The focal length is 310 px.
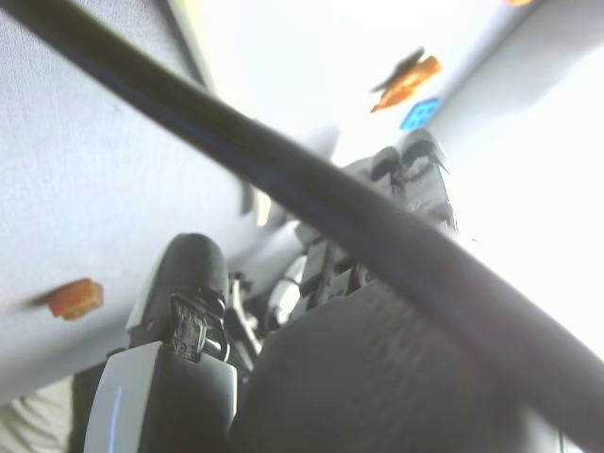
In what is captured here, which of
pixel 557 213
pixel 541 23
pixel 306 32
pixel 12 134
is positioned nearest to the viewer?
pixel 12 134

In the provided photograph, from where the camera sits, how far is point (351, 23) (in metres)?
0.221

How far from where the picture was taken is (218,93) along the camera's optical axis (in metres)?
0.191

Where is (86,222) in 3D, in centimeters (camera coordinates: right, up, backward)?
(-19.2, 1.1, -25.0)

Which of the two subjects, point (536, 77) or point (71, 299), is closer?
point (71, 299)

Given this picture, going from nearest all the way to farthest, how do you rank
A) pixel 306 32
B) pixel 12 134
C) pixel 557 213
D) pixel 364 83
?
pixel 12 134, pixel 306 32, pixel 364 83, pixel 557 213

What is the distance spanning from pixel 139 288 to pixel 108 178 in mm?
246

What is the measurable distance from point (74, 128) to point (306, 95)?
0.169 metres

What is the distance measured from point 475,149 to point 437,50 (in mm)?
189

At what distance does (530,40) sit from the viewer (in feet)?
1.154

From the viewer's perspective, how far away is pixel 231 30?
0.173m

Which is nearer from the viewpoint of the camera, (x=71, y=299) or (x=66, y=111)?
(x=66, y=111)

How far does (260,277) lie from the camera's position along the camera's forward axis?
0.792 meters

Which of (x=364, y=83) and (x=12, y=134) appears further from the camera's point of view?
(x=364, y=83)

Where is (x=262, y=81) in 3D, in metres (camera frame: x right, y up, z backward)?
(-0.042, 0.112, -0.224)

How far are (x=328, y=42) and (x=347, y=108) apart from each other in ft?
0.309

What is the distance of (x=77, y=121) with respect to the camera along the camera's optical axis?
0.174 m

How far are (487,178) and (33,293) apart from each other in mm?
581

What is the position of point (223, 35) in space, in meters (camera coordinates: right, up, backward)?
(-0.053, 0.109, -0.166)

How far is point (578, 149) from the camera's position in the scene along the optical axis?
37.5 cm

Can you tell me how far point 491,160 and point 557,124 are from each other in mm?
90

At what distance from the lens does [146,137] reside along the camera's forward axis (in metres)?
0.212

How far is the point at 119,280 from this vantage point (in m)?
0.372
